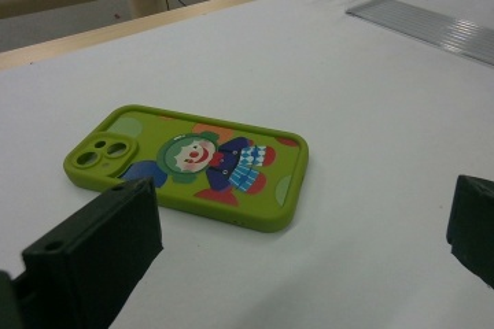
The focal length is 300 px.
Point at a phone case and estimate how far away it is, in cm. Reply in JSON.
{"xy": [224, 166], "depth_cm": 19.4}
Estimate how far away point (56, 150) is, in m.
0.210
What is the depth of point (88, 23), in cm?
171.8
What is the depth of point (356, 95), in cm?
27.3
